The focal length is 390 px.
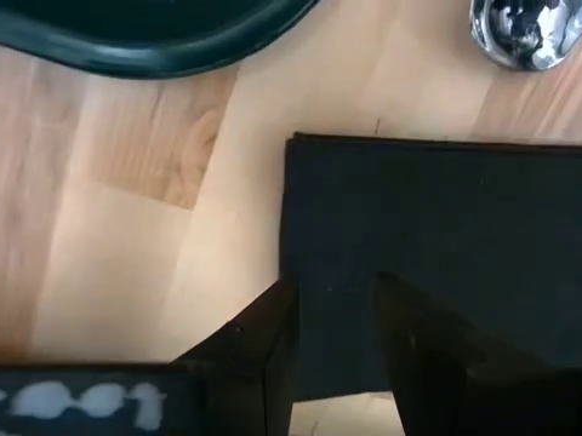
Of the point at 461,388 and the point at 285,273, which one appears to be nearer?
the point at 461,388

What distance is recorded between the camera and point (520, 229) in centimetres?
16.4

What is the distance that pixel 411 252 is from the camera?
0.529 feet

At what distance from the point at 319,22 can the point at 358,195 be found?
0.205ft

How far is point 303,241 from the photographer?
0.506ft

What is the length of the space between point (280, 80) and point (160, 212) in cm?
6.4

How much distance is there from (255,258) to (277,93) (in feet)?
0.209

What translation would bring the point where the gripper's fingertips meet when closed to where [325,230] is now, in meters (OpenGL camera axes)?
(-0.001, 0.015, -0.045)

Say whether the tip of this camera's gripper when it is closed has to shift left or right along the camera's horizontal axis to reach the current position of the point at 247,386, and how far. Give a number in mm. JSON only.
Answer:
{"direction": "left", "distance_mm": 19}

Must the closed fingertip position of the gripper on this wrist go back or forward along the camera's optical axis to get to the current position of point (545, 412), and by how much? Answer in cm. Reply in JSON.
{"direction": "back", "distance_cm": 6.7}

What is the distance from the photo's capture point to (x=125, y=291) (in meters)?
0.154

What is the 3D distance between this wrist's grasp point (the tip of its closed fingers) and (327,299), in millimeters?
57

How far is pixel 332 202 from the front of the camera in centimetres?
15.0

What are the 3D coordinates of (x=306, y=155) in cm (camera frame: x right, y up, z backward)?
(0.6, 2.3, -14.3)

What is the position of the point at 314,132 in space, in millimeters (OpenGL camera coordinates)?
(9, 31, -145)

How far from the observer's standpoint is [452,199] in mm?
156

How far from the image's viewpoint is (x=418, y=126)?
0.150 m

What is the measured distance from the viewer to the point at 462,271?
16.7 cm

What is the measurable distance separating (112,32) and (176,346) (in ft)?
0.392

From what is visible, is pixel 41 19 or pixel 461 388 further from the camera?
pixel 41 19

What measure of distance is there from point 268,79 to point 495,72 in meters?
0.087

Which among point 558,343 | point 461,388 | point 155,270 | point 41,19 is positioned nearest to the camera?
point 461,388

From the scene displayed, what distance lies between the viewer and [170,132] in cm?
13.7

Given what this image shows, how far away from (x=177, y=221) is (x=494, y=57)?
0.131m

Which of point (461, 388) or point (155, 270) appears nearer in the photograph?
point (461, 388)

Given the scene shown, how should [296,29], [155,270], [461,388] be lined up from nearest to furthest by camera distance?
[461,388] → [296,29] → [155,270]

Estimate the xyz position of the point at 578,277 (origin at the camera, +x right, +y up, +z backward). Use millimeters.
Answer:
(134, -28, -176)
